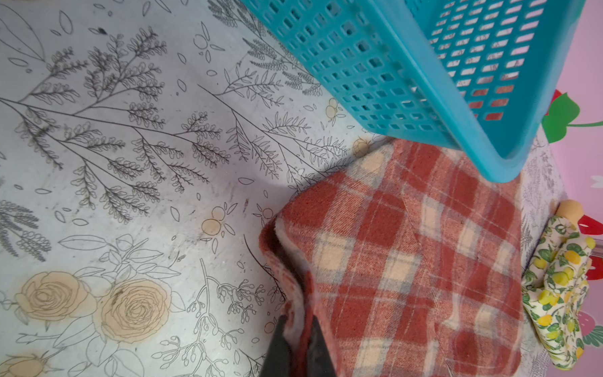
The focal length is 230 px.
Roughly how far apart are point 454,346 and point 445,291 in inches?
3.27

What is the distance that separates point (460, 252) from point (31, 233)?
1.291 ft

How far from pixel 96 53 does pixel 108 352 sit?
164mm

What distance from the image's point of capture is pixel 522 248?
405 millimetres

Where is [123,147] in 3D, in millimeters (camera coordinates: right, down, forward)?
(-105, -22, 131)

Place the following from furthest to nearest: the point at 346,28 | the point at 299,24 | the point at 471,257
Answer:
the point at 471,257
the point at 299,24
the point at 346,28

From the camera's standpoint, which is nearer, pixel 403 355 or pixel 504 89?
pixel 504 89

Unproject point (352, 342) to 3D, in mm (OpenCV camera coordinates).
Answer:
(49, 138, 210)

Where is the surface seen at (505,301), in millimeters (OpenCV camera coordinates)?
(319, 165, 349)

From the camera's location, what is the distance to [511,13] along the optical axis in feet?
0.59

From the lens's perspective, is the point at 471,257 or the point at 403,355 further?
the point at 471,257

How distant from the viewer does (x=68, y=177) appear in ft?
0.40

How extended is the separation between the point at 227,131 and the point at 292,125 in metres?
0.05

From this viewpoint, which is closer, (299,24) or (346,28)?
(346,28)

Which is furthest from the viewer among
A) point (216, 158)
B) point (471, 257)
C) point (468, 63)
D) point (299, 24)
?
point (471, 257)

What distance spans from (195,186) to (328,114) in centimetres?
11.9

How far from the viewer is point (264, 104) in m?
0.17

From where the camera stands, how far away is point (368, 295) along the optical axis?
0.22m

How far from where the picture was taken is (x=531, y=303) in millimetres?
378

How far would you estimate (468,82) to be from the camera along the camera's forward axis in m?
0.19

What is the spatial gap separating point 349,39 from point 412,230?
189mm

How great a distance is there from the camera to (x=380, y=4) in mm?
79

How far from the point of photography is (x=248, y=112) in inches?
6.45
